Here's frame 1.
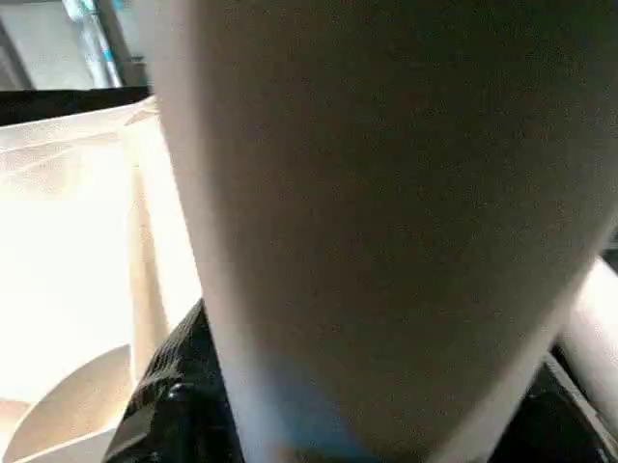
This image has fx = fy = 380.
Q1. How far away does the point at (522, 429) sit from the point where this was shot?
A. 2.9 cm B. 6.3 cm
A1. B

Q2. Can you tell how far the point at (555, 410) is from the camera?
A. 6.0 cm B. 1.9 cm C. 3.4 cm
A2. A

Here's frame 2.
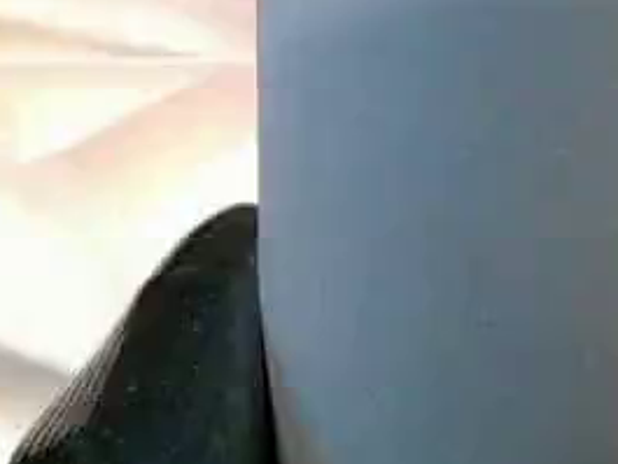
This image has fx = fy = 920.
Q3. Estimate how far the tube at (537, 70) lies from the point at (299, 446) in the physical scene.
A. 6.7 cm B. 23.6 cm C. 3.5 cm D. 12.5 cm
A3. C

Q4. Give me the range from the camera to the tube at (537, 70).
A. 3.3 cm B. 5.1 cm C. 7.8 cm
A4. B

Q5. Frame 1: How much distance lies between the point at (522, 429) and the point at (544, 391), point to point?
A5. 0.8 cm

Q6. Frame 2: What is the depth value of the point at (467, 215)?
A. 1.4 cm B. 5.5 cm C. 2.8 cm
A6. B

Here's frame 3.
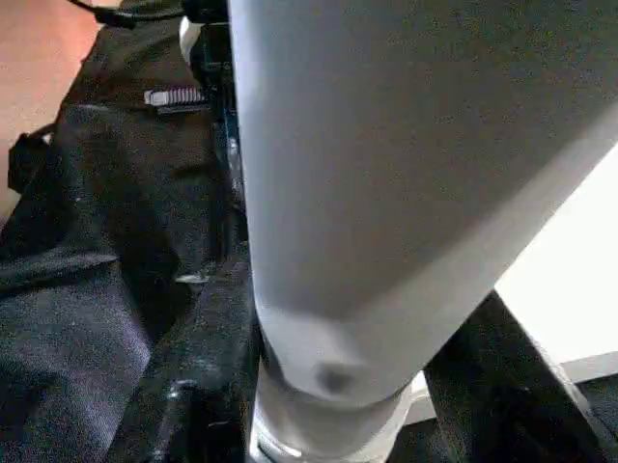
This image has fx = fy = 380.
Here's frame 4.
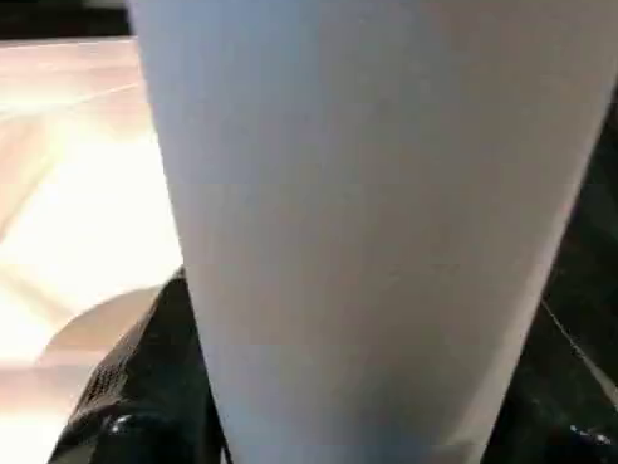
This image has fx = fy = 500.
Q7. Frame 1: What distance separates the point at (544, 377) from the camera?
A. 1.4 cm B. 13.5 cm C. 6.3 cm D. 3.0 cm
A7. C

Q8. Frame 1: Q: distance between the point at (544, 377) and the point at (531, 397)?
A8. 0.4 cm

